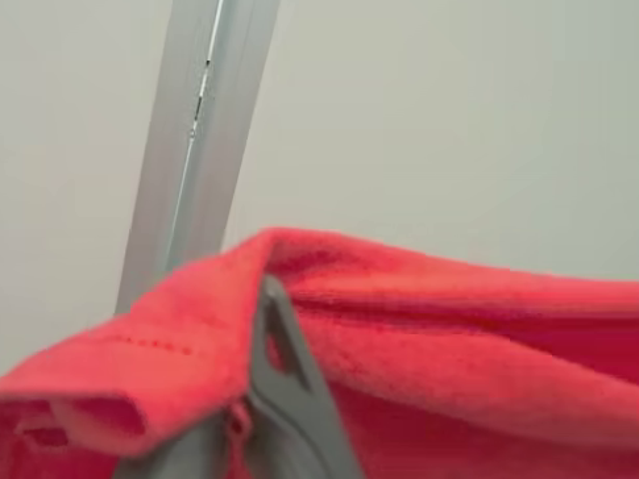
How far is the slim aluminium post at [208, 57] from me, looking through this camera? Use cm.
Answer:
43.2 centimeters
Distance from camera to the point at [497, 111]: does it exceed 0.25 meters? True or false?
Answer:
true
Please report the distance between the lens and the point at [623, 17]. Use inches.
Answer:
22.9 inches
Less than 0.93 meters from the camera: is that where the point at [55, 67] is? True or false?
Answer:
true
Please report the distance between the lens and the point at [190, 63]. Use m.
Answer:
0.426 meters
